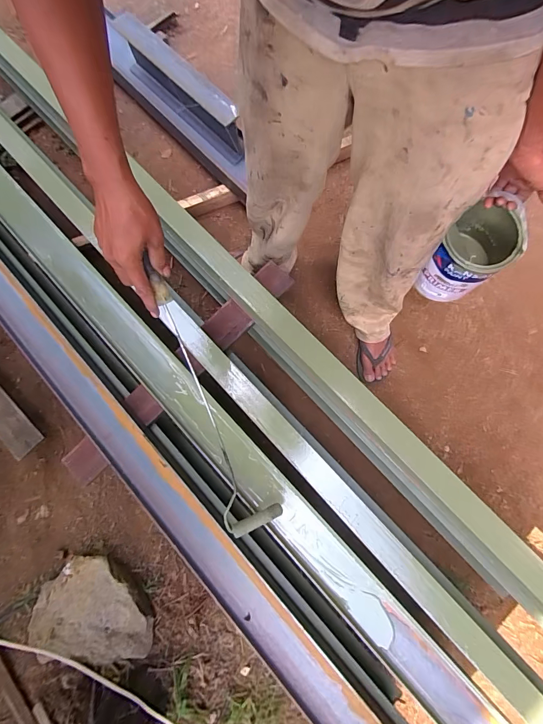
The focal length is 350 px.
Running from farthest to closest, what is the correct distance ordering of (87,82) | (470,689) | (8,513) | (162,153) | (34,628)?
(162,153)
(8,513)
(34,628)
(470,689)
(87,82)

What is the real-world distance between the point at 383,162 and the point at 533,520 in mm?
1030

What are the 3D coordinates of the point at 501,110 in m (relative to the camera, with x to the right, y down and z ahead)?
(0.273, -0.298, 0.414)

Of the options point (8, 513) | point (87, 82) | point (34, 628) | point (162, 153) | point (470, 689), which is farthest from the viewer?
point (162, 153)

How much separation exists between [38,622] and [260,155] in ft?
4.064

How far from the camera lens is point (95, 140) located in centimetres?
39.2

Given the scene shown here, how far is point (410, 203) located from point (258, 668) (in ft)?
3.777

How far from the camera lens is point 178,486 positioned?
30.09 inches

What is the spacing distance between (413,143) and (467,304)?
77.2 cm

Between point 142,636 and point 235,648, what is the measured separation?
0.246 m

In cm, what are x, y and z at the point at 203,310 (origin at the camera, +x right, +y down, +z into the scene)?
(-23.3, -17.7, 118.6)

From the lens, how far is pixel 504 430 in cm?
103.0

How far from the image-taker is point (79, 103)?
14.71 inches

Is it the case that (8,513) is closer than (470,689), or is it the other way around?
(470,689)

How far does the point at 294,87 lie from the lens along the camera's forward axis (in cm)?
49.9

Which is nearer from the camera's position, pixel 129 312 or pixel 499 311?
pixel 129 312

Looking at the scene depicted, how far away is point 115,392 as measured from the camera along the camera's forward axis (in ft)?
2.735

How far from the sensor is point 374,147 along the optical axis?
1.694 feet

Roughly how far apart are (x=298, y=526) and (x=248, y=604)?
183mm

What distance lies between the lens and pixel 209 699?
90.4cm

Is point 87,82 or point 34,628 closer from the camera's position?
point 87,82

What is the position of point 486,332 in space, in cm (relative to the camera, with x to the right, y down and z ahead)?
(66.6, -9.3, 108.2)

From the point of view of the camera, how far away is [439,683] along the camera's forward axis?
2.178ft
